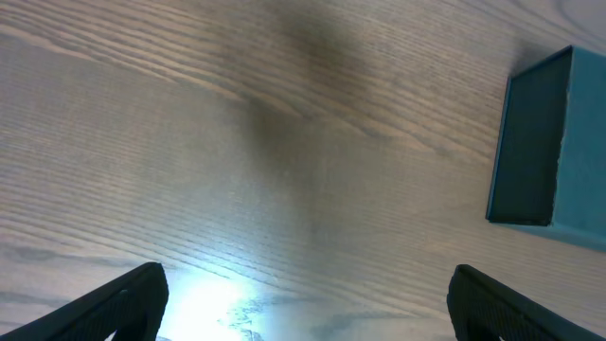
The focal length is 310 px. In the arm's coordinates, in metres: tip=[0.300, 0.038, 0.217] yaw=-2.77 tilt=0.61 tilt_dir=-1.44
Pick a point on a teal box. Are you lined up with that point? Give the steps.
Teal box: at (547, 188)
Going straight down, the gripper lands at: (268, 232)
Offset right in the image ≈ 0.261 m
Offset up in the image ≈ 0.044 m
Image right, in the arm's axes = (cos(yaw), sin(yaw)) = (cos(-2.77), sin(-2.77)) = (-0.932, -0.363)
Image up, in the arm's axes = (-sin(yaw), cos(yaw)) = (0.363, -0.932)
Move = offset right × image right + offset up × image up = 0.261 × (-0.932, -0.363) + 0.044 × (0.363, -0.932) = (-0.227, -0.136) m
Goal = tip + move = (0.300, 0.038) + (-0.227, -0.136) = (0.073, -0.098) m
Distance to move = √((-0.227)² + (-0.136)²) = 0.265 m
Lined up (within 0.02 m)? 0.265 ≥ 0.02, so no
